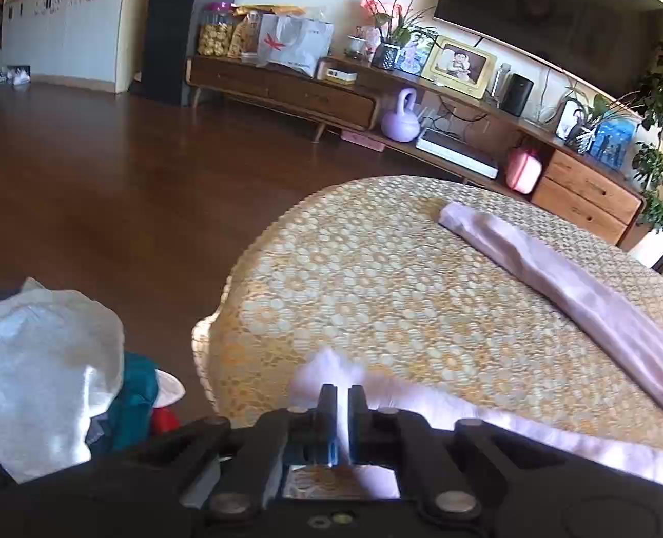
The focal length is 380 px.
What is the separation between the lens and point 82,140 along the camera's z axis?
5.003 feet

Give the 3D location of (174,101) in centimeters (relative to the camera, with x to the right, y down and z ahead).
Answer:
(-92.6, -100.6, 199.2)

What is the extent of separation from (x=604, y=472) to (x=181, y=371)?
0.844m

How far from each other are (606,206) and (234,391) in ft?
5.833

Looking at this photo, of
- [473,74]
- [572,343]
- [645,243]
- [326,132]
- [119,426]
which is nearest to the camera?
[572,343]

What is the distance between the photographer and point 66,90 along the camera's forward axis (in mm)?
2181

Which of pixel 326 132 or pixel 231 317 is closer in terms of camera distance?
pixel 231 317

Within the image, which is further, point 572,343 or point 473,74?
point 473,74

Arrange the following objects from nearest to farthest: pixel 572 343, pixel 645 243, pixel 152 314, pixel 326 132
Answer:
pixel 572 343 → pixel 152 314 → pixel 645 243 → pixel 326 132

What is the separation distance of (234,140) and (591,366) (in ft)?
5.720

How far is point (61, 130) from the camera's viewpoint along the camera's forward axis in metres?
1.604

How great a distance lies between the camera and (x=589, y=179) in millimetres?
1379

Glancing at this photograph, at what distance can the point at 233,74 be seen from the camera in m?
1.784

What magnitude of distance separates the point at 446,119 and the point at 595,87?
32.10 inches

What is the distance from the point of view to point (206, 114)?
196.7 centimetres

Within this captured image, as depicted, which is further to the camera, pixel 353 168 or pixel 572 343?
pixel 353 168

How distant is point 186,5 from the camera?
1631 mm

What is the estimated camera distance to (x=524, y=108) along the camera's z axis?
5.401 feet

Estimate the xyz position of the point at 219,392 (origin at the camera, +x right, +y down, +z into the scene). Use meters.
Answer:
(-0.077, 0.082, 0.244)

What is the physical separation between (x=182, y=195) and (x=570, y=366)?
4.247ft

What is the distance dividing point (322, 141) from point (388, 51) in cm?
58.4

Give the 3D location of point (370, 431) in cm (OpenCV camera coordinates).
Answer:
(1.1, 4.5, 9.9)

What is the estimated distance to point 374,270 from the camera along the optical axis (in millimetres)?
367
